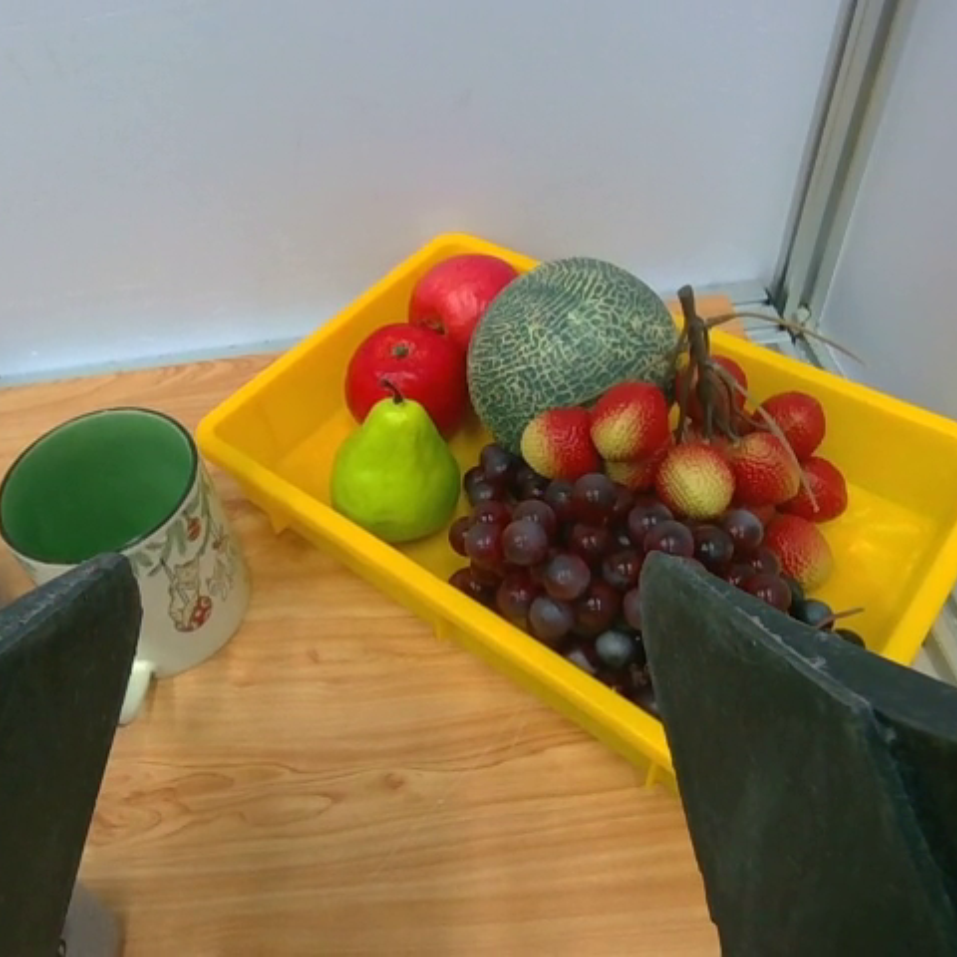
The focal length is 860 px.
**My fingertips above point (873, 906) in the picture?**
Yes.

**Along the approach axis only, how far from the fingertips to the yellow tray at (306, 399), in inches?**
Around 12.1 inches.

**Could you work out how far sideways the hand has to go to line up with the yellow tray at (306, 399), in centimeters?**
Left by 5.1 centimeters.

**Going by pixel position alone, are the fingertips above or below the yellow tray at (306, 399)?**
Below.

